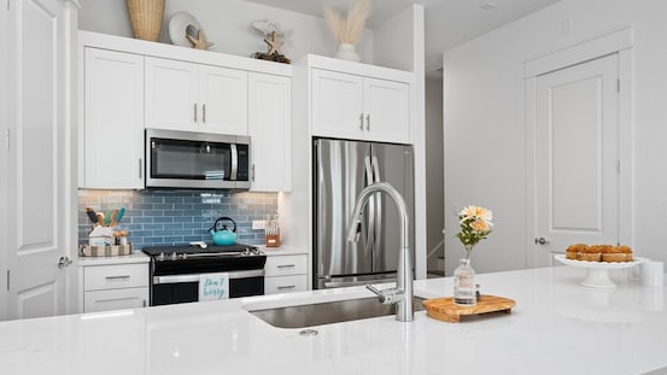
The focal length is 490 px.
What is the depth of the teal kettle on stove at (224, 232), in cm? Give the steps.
Endpoints: (223, 216), (223, 245)
Real size ≈ 22.8 cm
Size in the image = 245 - 216 = 29 px
Distance from the camera = focal length * real size / size in the image = 490 * 22.8 / 29 = 385.2 cm
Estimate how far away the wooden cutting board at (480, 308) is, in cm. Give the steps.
Endpoints: (425, 311), (515, 304)
Real size ≈ 26.9 cm
Size in the image = sqrt((515 - 425)^2 + (311 - 304)^2) = 90 px
Distance from the camera = focal length * real size / size in the image = 490 * 26.9 / 90 = 146.5 cm
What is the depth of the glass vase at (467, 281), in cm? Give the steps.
Endpoints: (465, 258), (465, 305)
Real size ≈ 14.3 cm
Size in the image = 305 - 258 = 47 px
Distance from the camera = focal length * real size / size in the image = 490 * 14.3 / 47 = 149.1 cm
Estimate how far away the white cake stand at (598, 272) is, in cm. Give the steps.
Endpoints: (553, 258), (642, 263)
Real size ≈ 35.7 cm
Size in the image = sqrt((642 - 553)^2 + (263 - 258)^2) = 89 px
Distance from the camera = focal length * real size / size in the image = 490 * 35.7 / 89 = 196.6 cm
